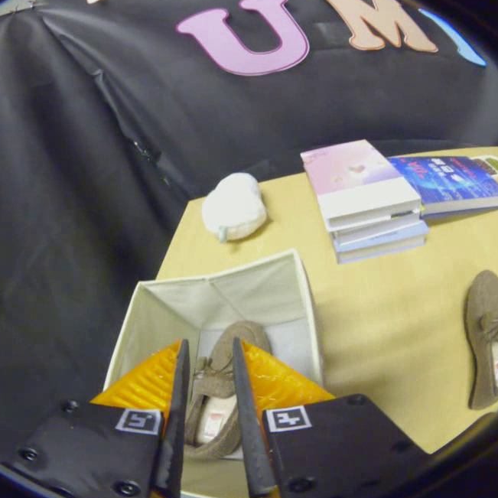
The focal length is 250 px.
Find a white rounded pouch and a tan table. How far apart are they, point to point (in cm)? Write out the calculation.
White rounded pouch: pixel (234, 207), depth ≈ 47.0 cm
Tan table: pixel (407, 308), depth ≈ 27.4 cm
Difference in the image plane ≈ 30.6 cm
Depth difference = 47.0 − 27.4 = 19.6 cm
Straight-line distance = √(difference in the image plane² + depth difference²) = √(30.6² + 19.6²) = 36.3 cm
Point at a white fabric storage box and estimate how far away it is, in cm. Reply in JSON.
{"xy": [254, 291], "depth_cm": 27.6}
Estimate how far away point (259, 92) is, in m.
0.567
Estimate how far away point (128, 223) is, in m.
0.690
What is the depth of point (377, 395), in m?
0.215
